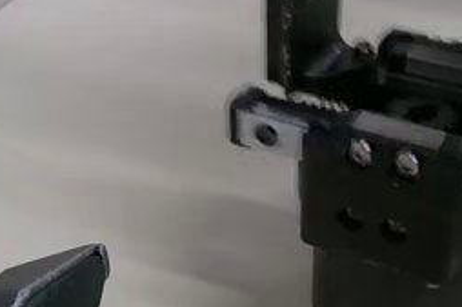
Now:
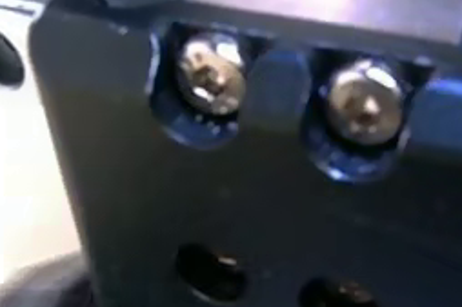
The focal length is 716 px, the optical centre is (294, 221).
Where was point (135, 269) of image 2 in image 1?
[320, 219]
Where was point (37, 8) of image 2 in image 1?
[288, 118]
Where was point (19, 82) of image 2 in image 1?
[271, 145]
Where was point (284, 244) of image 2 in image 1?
[379, 210]
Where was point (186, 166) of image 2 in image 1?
[347, 180]
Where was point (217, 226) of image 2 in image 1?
[355, 202]
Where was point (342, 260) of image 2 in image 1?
[399, 216]
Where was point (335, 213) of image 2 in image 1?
[398, 199]
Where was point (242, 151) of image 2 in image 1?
[367, 176]
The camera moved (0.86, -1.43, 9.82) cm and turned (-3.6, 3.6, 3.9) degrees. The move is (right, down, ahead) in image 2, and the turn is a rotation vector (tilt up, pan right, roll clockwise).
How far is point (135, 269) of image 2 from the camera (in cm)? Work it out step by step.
In image 1: (320, 219)
Lens distortion: small
Corrected for the turn = (320, 219) rotated by (3.6, -3.6, -3.9) degrees = (273, 174)
Parallax in x = 273 - 135 = 138 px
Pixels from centre = 273 - 294 = -21 px
Depth = (focal length · move right - pixels from centre · move ahead) / parallax = (716 · 0.86 - (-21) · 9.82) / 138 = (615.76 - (-206.22)) / 138 = 821.98 / 138 = 6.0 cm
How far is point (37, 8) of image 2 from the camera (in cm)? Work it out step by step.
In image 1: (288, 118)
Lens distortion: small
Corrected for the turn = (288, 118) rotated by (3.6, -3.6, -3.9) degrees = (234, 73)
Parallax in x = 234 - 37 = 197 px
Pixels from centre = 234 - 294 = -60 px
Depth = (focal length · move right - pixels from centre · move ahead) / parallax = (716 · 0.86 - (-60) · 9.82) / 197 = (615.76 - (-589.2)) / 197 = 1204.96 / 197 = 6.1 cm
